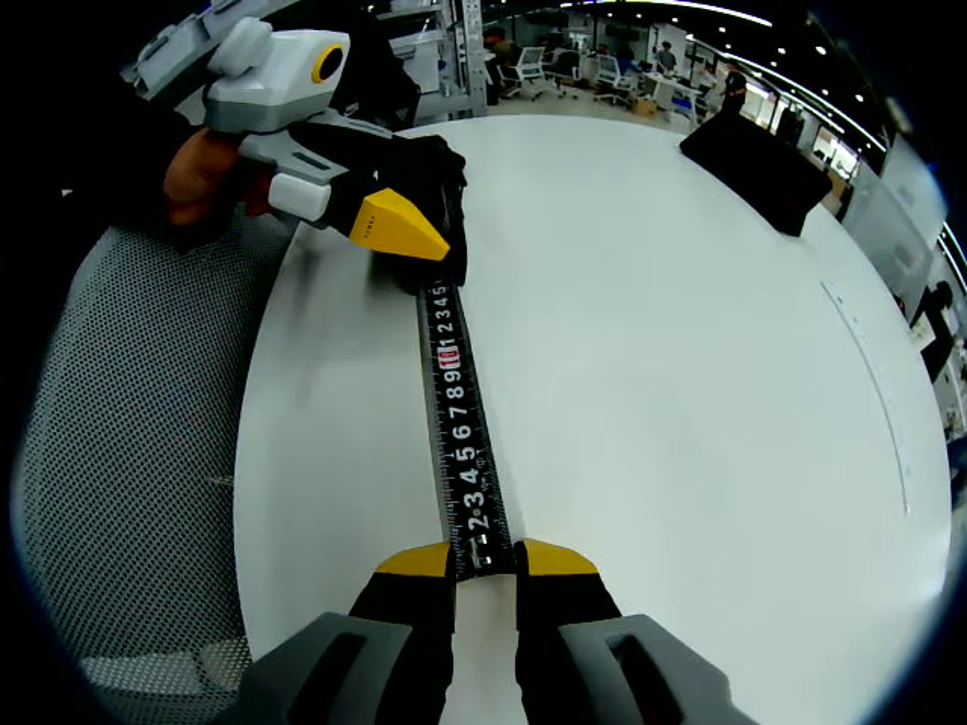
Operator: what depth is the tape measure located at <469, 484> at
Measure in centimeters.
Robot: 11.5
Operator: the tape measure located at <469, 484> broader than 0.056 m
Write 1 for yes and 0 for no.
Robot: 0
